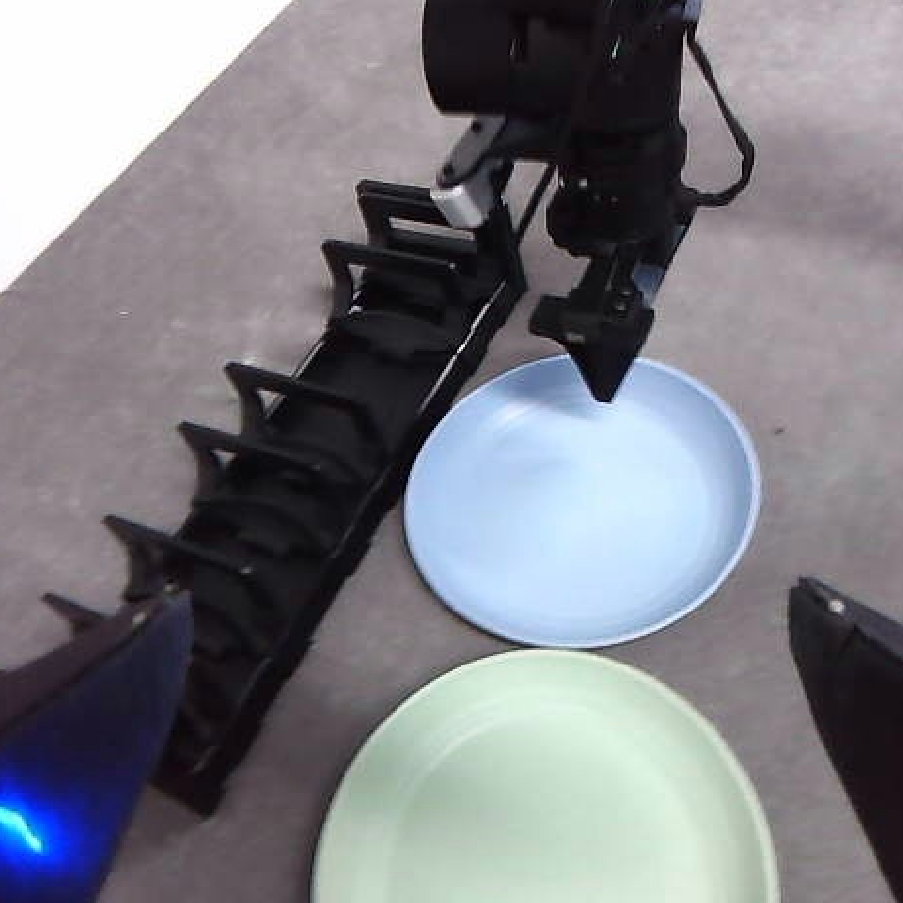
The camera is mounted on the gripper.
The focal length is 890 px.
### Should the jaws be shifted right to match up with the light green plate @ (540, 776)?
yes

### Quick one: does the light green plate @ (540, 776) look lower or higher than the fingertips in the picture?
In the picture, the light green plate @ (540, 776) appears lower than the fingertips.

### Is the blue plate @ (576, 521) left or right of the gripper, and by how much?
Should be 4.9 cm to the right.

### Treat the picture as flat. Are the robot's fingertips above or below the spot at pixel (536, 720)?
In the picture, the robot's fingertips are above the spot at pixel (536, 720).

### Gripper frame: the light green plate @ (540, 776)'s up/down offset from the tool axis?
Shift 23.6 cm down to line up.

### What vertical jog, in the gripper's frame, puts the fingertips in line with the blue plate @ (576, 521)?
Move 15.9 cm down.

